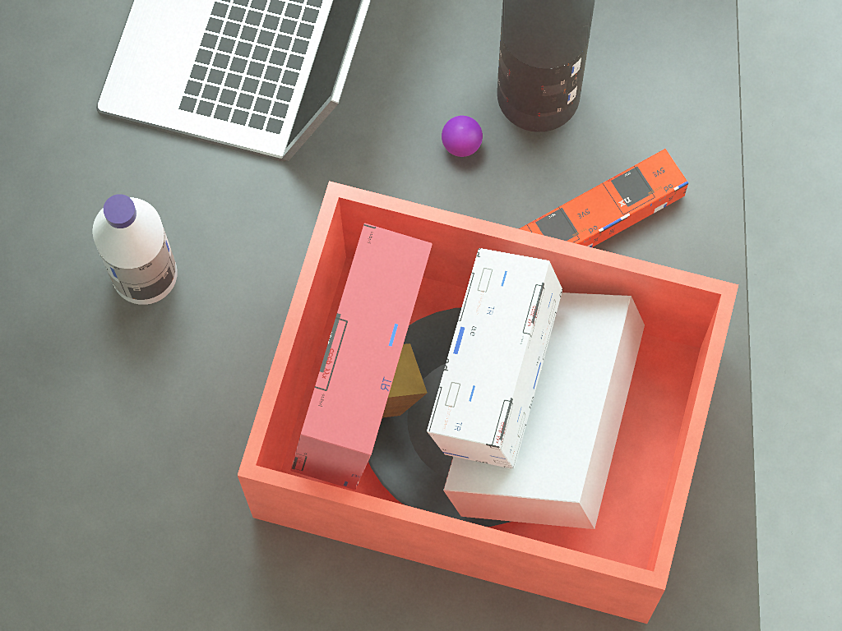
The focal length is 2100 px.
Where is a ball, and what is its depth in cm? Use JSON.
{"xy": [461, 135], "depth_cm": 216.1}
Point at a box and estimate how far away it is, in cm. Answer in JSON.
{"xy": [615, 203], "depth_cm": 214.0}
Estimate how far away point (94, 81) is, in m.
2.229
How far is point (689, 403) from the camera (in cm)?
204.6
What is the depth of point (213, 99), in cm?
220.7
